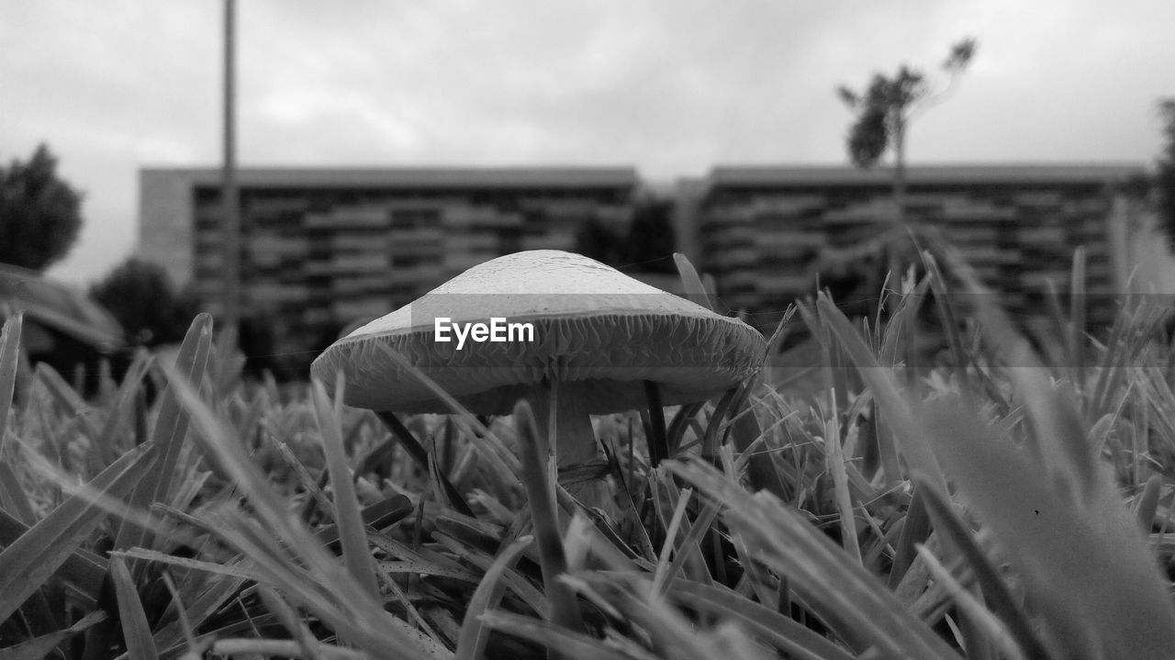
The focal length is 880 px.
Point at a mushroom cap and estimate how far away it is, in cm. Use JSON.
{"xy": [565, 341], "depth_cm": 13.0}
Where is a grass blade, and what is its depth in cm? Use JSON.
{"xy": [544, 520], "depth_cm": 9.3}
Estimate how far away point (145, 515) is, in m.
0.124
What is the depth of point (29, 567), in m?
0.107
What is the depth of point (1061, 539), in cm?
7.5
